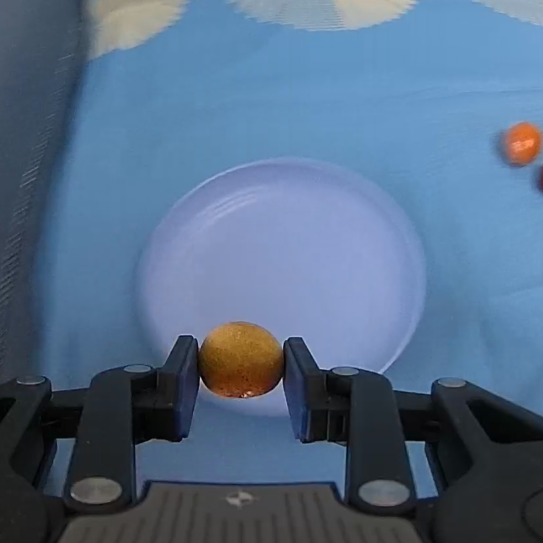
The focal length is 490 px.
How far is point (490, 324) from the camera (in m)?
0.324
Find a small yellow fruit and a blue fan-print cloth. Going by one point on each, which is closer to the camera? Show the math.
Small yellow fruit: pixel (241, 359), depth ≈ 13.2 cm
Blue fan-print cloth: pixel (387, 58), depth ≈ 48.4 cm
Depths: 13.2 < 48.4
Answer: small yellow fruit
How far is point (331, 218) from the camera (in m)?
0.378
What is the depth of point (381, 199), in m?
0.367
